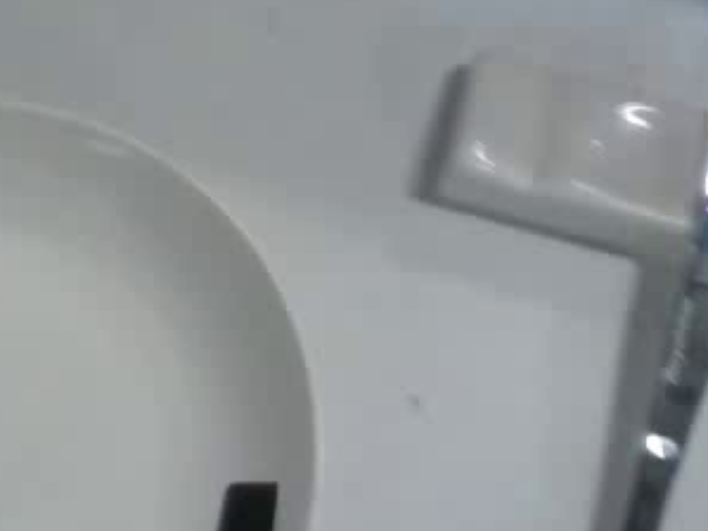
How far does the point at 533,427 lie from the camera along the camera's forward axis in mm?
402

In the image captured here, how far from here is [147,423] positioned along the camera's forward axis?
1.250 ft

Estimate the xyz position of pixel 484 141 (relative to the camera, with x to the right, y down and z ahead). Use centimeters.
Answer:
(3.6, -3.5, 39.9)

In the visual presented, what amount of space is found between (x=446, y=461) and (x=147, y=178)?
113 millimetres

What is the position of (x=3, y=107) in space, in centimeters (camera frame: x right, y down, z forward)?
(-9.1, -4.1, 37.1)

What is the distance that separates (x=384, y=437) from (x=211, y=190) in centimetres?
8.5

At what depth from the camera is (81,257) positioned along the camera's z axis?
38.7cm

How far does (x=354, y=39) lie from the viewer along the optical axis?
0.422 m

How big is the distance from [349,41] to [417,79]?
23mm

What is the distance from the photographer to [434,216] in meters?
0.413

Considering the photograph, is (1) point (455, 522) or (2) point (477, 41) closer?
(1) point (455, 522)

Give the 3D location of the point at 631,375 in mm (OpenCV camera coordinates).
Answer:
(79, 32, 410)

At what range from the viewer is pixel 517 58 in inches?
16.80

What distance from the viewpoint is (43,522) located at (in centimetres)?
37.2

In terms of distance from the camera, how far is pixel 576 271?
415 mm

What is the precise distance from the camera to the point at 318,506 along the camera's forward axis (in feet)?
1.271

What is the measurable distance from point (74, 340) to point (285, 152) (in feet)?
0.266

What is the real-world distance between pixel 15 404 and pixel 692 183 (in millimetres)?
196

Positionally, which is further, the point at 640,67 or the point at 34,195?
the point at 640,67

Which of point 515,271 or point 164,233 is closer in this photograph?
point 164,233

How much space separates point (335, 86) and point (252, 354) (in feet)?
0.293
